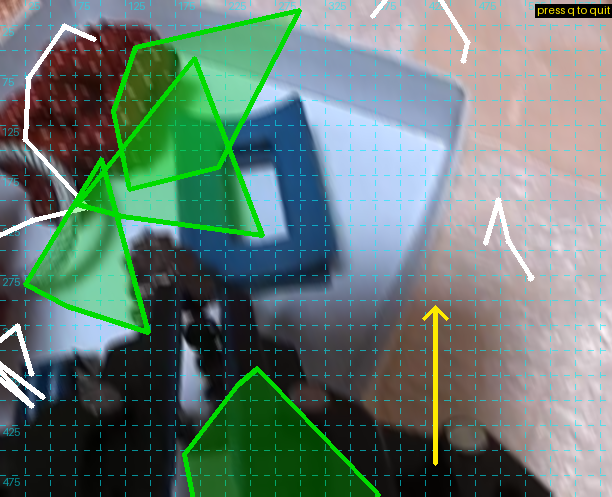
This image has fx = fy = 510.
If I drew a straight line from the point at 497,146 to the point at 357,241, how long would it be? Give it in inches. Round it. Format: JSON {"result_in": 3}
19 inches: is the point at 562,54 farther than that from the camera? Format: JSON {"result": false}
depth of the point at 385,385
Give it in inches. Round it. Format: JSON {"result_in": 7}
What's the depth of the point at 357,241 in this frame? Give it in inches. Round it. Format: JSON {"result_in": 7}
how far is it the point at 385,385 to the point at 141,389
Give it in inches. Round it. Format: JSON {"result_in": 4}
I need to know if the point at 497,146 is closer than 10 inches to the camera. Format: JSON {"result": true}
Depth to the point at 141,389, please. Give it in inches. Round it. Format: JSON {"result_in": 3}
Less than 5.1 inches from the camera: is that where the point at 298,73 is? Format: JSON {"result": false}
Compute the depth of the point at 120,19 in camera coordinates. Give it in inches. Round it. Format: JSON {"result_in": 9}
